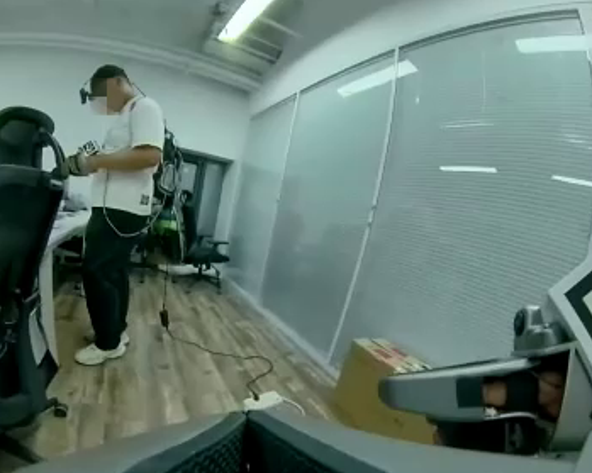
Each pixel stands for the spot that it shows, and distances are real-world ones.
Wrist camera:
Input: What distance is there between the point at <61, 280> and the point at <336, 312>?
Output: ~275 centimetres
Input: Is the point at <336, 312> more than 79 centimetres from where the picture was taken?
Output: yes
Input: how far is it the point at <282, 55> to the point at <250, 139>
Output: ~118 centimetres
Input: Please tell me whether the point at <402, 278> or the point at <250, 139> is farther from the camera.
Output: the point at <250, 139>
